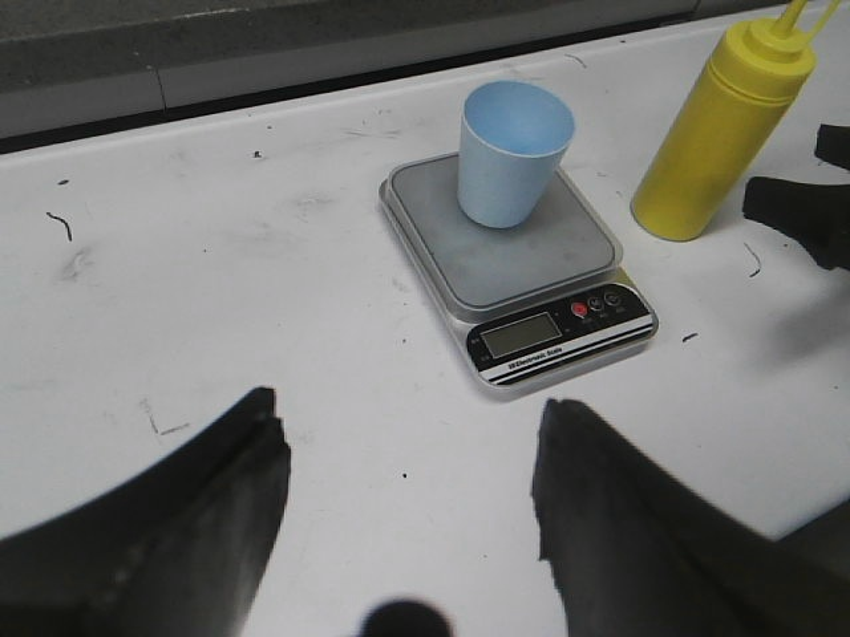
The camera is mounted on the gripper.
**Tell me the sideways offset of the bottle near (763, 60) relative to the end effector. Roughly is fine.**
22 centimeters right, more or less.

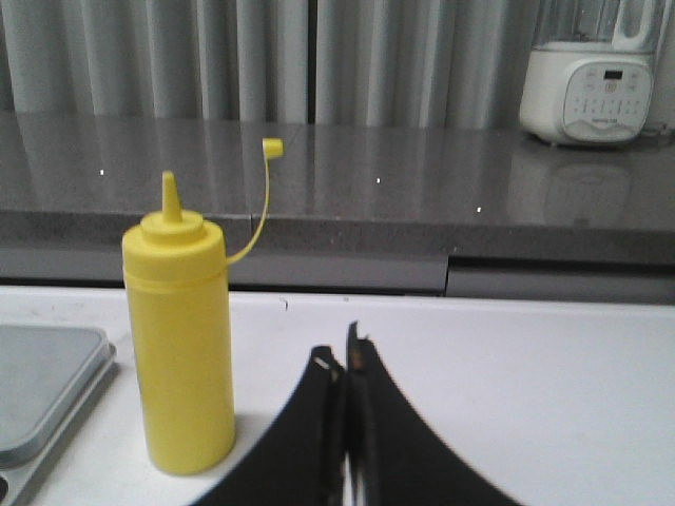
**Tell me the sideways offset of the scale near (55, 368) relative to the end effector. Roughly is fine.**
22 centimeters left, more or less.

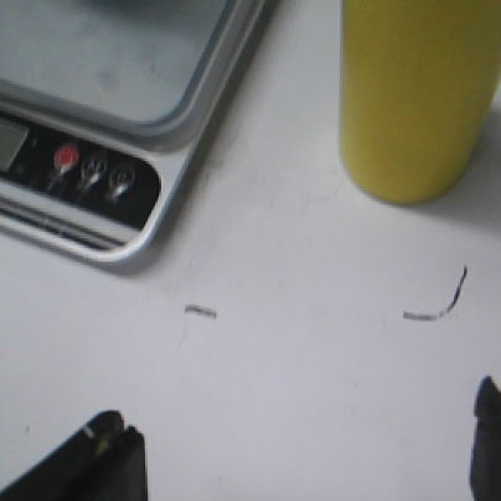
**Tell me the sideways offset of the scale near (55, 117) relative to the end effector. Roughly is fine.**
11 centimeters left, more or less.

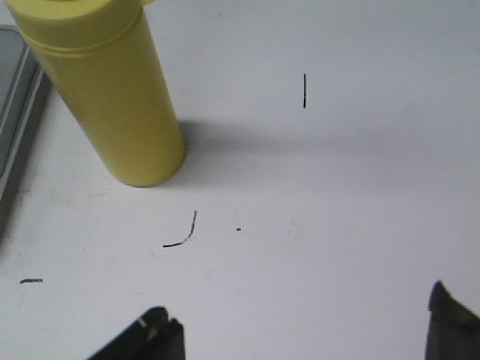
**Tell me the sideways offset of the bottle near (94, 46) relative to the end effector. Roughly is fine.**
10 centimeters left, more or less.

